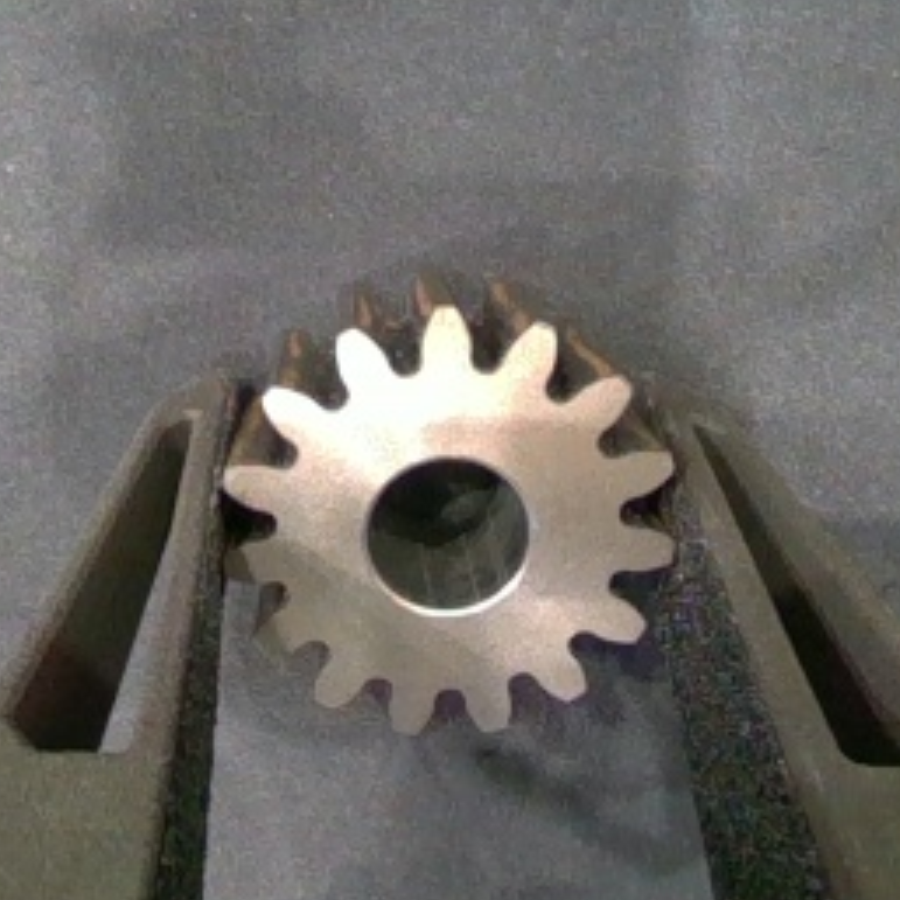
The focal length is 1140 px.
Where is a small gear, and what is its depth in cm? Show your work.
Position in the image: (471, 446)
Edge pixels: (261, 512), (646, 496)
Span in the image = √((646 - 261)² + (512 - 496)²) = 385 px
Physical span ≈ 3.7 cm
Depth = focal length × physical span / span in the image = 1140 × 3.7 / 385 = 11.0 cm
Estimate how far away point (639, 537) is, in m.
0.11
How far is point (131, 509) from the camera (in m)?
0.10
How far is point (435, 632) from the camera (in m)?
0.11
